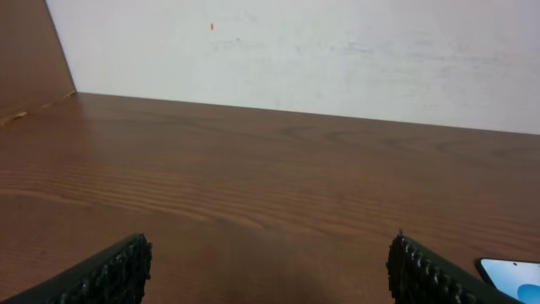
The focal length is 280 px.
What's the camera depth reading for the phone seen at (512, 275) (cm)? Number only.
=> 27.0
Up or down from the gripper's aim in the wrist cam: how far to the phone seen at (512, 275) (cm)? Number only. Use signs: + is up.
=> -15.7
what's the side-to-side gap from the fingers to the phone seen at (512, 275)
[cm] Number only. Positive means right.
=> +23.9
